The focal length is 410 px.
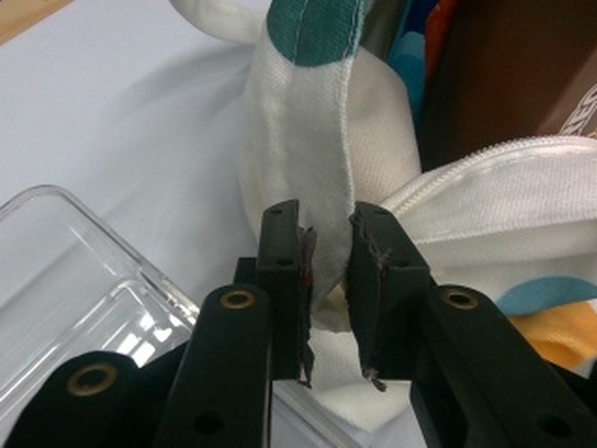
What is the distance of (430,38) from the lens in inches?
5.77

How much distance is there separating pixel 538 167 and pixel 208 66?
0.214 m

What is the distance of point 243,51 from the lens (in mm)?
262

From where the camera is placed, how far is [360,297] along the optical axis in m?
0.088

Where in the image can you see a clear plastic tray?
(30, 280)

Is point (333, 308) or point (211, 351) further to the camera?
point (333, 308)

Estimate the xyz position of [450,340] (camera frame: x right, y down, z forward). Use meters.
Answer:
(0.024, 0.018, 0.064)

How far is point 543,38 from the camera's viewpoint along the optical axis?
0.397 ft

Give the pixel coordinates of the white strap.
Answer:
(308, 112)

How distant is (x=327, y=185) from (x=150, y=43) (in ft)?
0.744

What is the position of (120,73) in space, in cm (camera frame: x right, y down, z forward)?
(-11.3, -9.5, 25.2)

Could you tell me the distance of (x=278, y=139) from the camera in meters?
0.102

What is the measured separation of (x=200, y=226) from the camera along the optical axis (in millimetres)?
204

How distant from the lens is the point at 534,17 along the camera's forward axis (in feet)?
0.396

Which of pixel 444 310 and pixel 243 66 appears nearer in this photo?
pixel 444 310

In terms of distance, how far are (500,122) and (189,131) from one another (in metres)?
0.163

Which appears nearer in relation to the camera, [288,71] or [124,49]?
[288,71]

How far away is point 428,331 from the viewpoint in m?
0.072

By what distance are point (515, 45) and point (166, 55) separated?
0.687 ft
